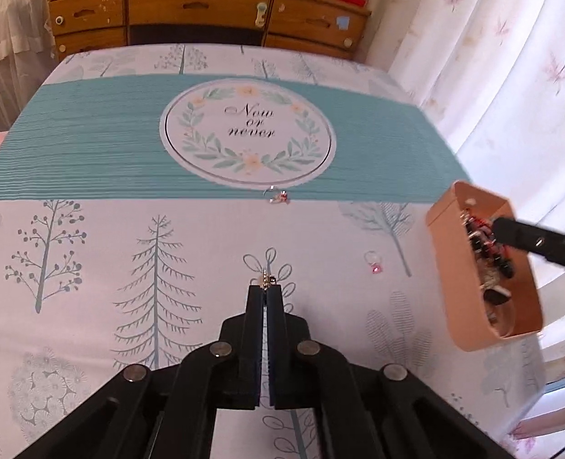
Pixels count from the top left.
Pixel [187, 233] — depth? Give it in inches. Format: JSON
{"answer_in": 8.4}
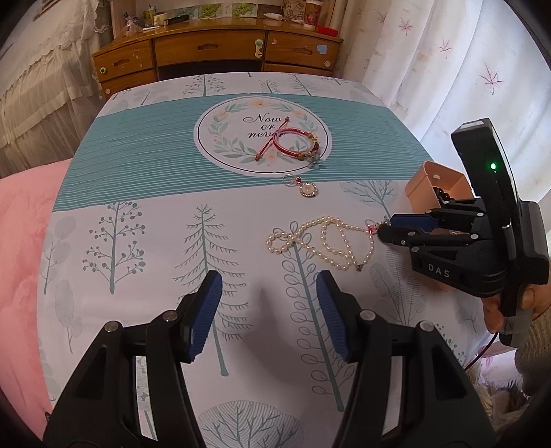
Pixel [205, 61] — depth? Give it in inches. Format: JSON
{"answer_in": 28.5}
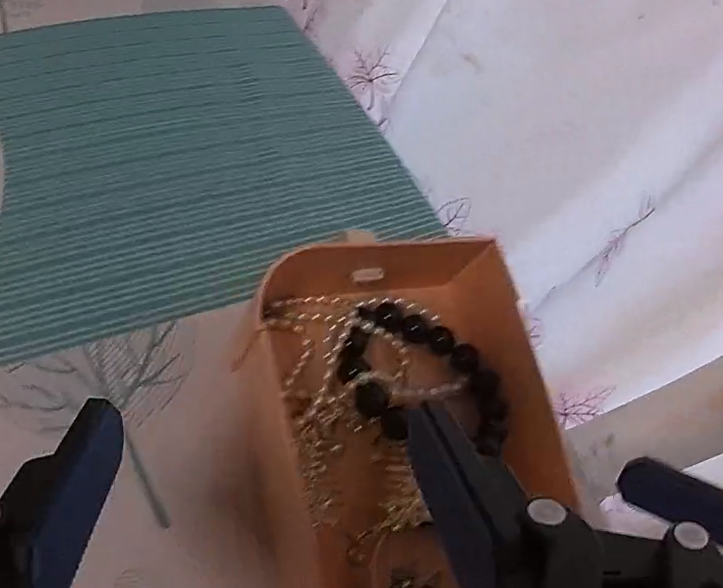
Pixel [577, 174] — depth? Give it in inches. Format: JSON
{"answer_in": 15.3}
